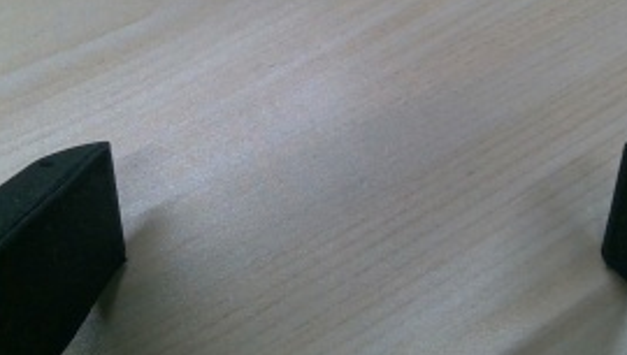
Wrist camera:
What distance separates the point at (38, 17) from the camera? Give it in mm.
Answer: 124 millimetres
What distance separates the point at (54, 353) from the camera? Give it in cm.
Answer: 7.3 centimetres
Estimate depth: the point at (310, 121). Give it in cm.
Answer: 11.3 centimetres
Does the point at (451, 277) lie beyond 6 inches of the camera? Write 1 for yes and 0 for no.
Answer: 0
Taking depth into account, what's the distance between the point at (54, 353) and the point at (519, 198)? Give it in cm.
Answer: 8.8 centimetres
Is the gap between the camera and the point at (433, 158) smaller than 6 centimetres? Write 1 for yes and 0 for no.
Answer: 0
